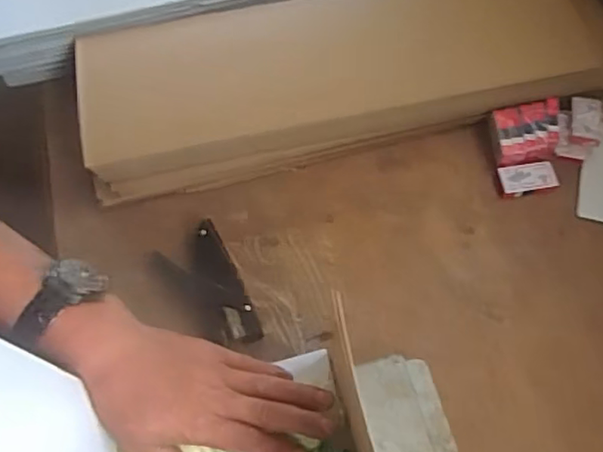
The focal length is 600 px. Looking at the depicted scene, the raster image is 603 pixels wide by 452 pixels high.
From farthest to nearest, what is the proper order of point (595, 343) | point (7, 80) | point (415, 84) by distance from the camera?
point (7, 80), point (415, 84), point (595, 343)

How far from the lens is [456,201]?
2.378ft

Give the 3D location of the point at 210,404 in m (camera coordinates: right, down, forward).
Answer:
(-0.064, 0.132, 0.459)

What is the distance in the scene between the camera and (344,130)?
720 mm

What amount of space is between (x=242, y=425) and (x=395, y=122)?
0.417 meters

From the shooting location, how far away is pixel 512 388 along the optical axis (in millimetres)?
628

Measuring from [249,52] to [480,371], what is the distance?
0.477 metres

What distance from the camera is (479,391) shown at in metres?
0.632

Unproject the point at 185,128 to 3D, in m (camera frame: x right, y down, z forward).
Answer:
(-0.131, -0.115, 0.720)

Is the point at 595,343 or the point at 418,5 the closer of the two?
the point at 595,343

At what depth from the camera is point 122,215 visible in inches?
29.34

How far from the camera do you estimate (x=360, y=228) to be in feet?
2.369

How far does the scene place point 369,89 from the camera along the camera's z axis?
0.715 meters

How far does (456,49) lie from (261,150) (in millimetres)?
271

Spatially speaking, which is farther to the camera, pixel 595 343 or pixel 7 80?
pixel 7 80

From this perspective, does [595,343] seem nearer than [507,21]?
Yes

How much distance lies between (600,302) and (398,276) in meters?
0.235

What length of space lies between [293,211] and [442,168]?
19.5 cm

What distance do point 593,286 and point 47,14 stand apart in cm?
77.0

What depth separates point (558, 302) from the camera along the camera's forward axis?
26.26 inches

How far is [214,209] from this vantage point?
2.468 ft

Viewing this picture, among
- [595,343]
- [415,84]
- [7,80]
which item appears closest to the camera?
[595,343]

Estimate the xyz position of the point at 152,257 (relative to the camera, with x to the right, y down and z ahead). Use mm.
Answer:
(-164, 35, 703)
